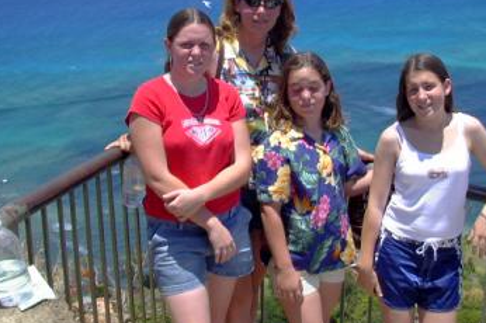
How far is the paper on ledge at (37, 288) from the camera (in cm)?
343.8
